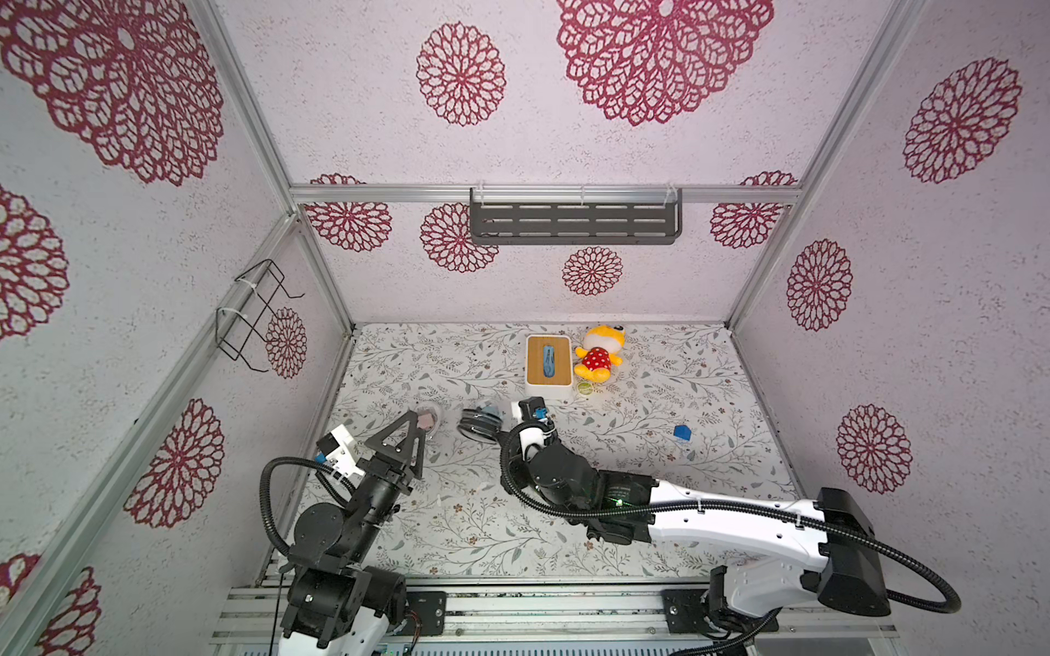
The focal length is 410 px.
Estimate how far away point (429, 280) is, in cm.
115.5
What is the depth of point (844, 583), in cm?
41.4
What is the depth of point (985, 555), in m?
0.604
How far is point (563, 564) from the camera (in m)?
0.813
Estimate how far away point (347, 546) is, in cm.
50.1
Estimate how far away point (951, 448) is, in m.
0.654
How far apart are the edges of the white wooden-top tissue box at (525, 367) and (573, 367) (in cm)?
12.8
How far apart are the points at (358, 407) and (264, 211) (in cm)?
49.5
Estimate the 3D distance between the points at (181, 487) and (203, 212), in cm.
47.3
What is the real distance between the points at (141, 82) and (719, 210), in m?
1.120
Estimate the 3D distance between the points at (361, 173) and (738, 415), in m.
1.078
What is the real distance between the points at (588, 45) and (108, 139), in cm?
76.0
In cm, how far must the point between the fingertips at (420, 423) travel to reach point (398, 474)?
10.4
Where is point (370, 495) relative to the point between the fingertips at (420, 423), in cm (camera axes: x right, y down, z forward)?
-4.9, 8.6, -7.8
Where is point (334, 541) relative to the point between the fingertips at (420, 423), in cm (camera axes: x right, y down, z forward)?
-5.3, 10.8, -17.5
